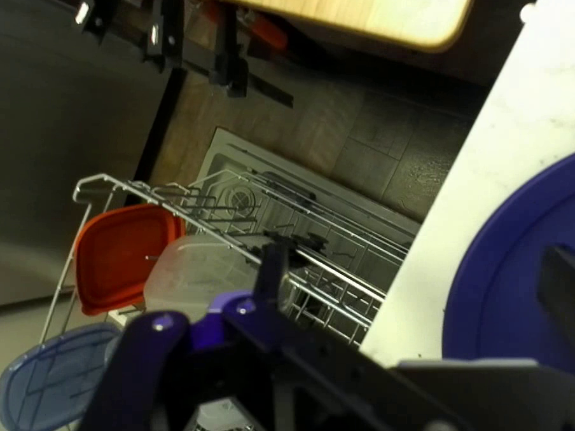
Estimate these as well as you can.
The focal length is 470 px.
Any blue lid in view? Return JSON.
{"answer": true}
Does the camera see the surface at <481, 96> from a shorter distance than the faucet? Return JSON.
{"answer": null}
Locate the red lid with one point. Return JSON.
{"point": [122, 257]}
